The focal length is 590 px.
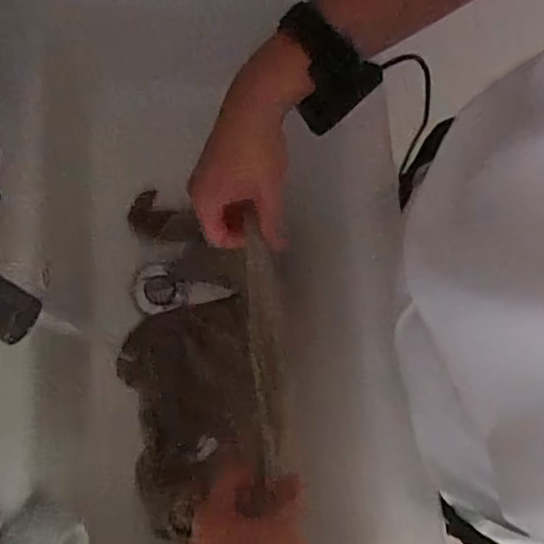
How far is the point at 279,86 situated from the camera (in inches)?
17.58

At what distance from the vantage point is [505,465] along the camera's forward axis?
0.310 meters

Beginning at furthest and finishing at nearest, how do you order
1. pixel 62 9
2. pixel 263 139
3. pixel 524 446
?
pixel 62 9, pixel 263 139, pixel 524 446

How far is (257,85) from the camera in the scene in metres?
0.443

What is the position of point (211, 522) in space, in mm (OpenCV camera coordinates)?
(-40, 161, 390)

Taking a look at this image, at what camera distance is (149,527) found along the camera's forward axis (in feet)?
1.795

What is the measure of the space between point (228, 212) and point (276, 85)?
10.5 cm

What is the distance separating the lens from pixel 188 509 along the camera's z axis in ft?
1.849

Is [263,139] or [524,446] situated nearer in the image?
[524,446]

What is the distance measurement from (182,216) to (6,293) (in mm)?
421

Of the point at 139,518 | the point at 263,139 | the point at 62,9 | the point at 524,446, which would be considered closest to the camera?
the point at 524,446

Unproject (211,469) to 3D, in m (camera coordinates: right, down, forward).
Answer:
(-0.060, 0.192, 0.587)

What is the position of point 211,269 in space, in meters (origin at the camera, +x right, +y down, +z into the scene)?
(-0.070, -0.003, 0.674)

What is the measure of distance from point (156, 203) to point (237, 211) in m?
0.229

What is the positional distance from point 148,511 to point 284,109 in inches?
15.09

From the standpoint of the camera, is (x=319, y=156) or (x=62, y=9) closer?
(x=319, y=156)

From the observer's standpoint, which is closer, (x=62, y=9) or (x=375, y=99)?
(x=375, y=99)

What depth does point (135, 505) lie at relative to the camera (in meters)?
0.557

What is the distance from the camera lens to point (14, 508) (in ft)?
1.549

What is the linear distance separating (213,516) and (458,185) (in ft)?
0.848

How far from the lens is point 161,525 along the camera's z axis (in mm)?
551

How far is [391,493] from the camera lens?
20.77 inches

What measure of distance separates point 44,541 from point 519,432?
1.230ft
